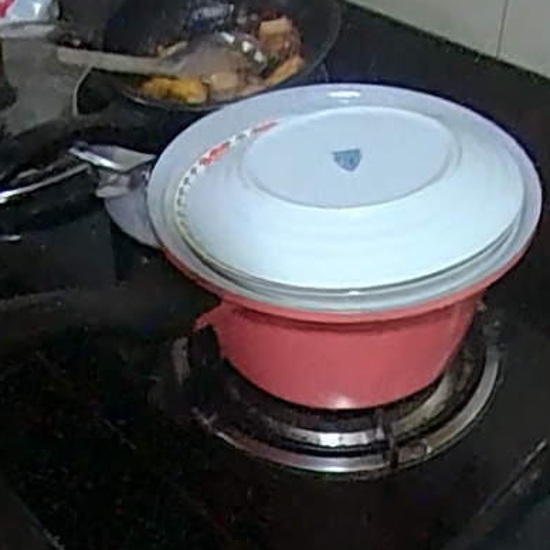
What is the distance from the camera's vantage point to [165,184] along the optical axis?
0.469 m

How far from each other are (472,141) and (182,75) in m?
0.242

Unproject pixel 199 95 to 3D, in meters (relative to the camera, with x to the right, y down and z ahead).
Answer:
(-0.053, -0.125, 0.604)

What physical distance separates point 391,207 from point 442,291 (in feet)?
0.150

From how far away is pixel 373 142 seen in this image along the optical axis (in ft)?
1.507

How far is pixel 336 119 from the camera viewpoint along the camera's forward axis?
0.484 meters

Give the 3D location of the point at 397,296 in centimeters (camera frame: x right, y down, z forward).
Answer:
(5.5, 1.0, 38.1)

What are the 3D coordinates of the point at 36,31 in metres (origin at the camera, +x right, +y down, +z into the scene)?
(-0.242, -0.247, 0.885)

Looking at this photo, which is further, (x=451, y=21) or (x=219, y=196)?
(x=451, y=21)

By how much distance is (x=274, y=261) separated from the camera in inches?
15.88

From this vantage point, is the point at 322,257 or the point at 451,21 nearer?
the point at 322,257

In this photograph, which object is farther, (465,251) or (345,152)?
(345,152)

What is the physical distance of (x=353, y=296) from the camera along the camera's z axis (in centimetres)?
38.2

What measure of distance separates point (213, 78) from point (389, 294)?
28.4cm

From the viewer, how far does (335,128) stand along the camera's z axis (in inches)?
18.68

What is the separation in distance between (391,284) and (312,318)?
0.039 meters

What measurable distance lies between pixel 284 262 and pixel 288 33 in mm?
292

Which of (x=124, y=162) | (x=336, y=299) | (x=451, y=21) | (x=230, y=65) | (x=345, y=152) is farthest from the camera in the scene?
(x=451, y=21)

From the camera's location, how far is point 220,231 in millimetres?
435

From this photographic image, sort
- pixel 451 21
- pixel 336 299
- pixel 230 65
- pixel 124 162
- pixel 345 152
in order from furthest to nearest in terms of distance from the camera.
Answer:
pixel 451 21, pixel 230 65, pixel 124 162, pixel 345 152, pixel 336 299

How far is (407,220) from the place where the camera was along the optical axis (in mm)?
393

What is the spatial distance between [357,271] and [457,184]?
6.9 centimetres

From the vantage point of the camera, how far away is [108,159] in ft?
1.798
